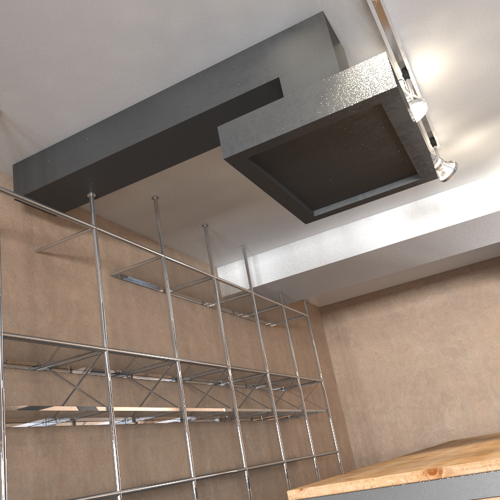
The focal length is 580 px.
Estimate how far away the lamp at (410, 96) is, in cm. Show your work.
Edge pixels: (402, 67), (422, 117)
Real size ~ 23.2 cm
Size in pixels = sqrt((422 - 402)**2 + (117 - 67)**2) = 54 px
Distance from the camera = focal length * real size / size in pixels = 580 * 23.2 / 54 = 249.2 cm
